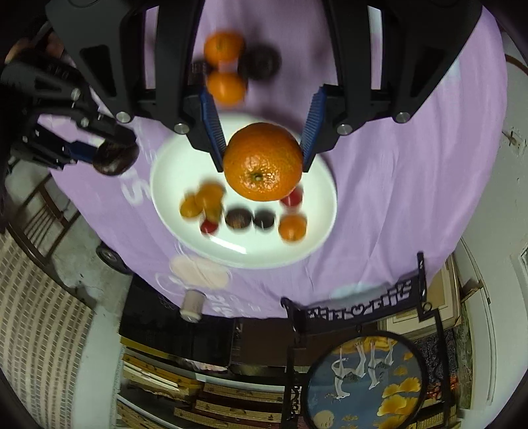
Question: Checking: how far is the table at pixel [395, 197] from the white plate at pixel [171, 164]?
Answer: 31.9 cm

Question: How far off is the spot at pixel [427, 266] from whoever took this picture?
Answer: 37.6 cm

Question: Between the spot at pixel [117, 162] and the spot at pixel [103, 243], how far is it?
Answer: 140.2 cm

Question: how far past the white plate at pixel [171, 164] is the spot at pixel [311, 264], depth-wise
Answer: 14.7 cm

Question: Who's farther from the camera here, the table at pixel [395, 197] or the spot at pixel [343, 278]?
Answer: the spot at pixel [343, 278]

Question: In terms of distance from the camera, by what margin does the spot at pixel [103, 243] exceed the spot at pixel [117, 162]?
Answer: 95.4 cm

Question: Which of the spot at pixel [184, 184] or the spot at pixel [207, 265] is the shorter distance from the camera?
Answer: the spot at pixel [184, 184]

